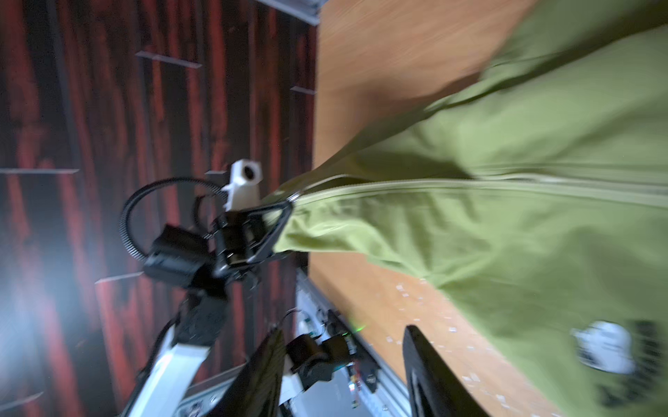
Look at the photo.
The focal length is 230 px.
As seen from the camera, a string stretched from the white chest logo to the gripper would run in which direction, left or right?
a) right
b) left
-> b
Seen from the camera, to align the gripper with the white chest logo, should I move the white chest logo right or left?
a) left
b) right
-> a
